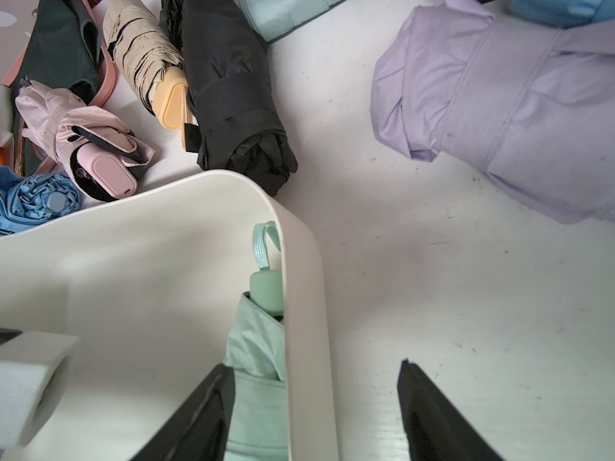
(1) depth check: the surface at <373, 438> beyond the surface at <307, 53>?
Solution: no
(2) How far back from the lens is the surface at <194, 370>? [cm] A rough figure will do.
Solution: 22
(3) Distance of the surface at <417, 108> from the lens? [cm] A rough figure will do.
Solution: 15
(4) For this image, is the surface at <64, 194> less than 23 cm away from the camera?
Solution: no
